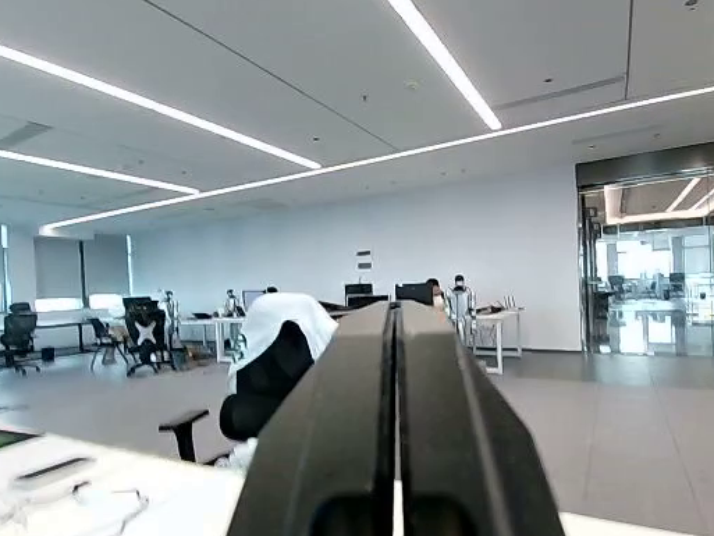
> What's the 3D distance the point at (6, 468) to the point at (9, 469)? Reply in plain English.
They're about 0.7 cm apart.
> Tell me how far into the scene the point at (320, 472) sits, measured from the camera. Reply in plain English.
It's 6.0 cm away.
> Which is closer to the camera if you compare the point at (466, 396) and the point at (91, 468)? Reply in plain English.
That's the point at (466, 396).
